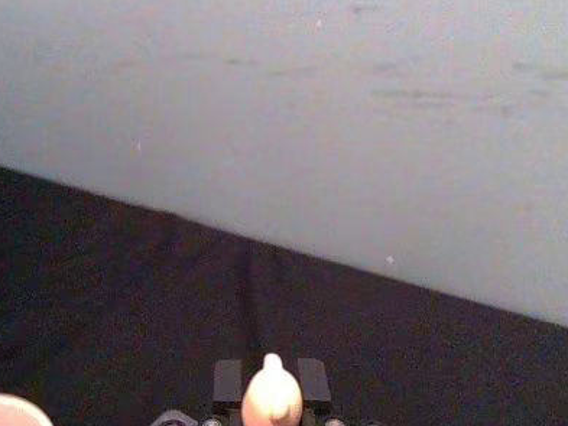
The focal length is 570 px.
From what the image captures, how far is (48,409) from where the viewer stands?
15.44 inches

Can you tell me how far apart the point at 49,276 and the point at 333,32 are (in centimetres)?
34.9

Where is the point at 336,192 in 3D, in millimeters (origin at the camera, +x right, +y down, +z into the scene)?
(44, -17, 489)

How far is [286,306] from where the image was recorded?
1.518 ft

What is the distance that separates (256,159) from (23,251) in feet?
0.902

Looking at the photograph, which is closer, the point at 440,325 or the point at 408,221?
the point at 440,325

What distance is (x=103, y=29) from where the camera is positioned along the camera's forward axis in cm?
55.4

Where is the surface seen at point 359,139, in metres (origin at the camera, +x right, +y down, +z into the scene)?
(0.058, -0.058, 0.450)

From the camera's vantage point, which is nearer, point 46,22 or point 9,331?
point 9,331

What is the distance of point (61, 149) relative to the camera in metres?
0.702

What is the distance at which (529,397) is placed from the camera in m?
0.363

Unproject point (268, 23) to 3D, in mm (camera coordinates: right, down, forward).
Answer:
(-13, -149, 445)

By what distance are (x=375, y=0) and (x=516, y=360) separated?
10.20 inches

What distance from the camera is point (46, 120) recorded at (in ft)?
2.265

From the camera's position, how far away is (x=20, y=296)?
1.692 feet

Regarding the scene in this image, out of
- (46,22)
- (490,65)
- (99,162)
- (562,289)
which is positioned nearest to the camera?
(490,65)

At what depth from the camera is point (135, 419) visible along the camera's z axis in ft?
1.238

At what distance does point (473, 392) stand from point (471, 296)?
0.344 ft

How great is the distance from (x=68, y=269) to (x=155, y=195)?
5.29 inches

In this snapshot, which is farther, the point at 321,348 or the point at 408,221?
the point at 408,221

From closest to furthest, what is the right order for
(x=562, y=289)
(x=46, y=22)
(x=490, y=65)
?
(x=490, y=65)
(x=562, y=289)
(x=46, y=22)

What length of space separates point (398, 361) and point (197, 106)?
290mm

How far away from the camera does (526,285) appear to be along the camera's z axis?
0.429m
